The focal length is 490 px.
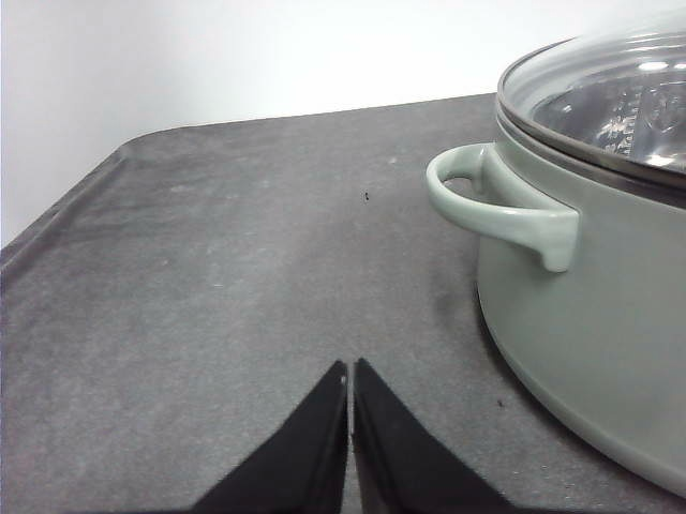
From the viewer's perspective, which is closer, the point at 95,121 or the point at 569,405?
the point at 569,405

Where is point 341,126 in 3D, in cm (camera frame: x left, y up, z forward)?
(2.1, 18.0, 67.5)

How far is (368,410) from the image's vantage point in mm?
99

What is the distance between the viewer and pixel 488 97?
697 millimetres

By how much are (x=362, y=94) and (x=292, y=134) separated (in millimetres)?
121

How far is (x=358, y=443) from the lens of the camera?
0.110 meters

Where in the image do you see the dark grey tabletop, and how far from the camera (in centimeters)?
[213, 268], 40.2 centimeters

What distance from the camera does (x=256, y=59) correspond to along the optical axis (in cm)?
67.8

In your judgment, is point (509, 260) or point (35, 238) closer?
point (509, 260)

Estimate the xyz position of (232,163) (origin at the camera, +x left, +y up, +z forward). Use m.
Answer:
(0.155, 0.116, 0.606)

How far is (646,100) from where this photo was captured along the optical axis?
299mm

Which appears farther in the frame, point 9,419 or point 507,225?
point 9,419

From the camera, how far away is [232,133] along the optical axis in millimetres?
706

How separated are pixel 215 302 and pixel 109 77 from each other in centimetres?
50.1

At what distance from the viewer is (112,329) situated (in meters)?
0.349

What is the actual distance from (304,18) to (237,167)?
0.759ft

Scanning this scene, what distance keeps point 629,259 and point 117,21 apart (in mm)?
718

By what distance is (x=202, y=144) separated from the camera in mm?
685
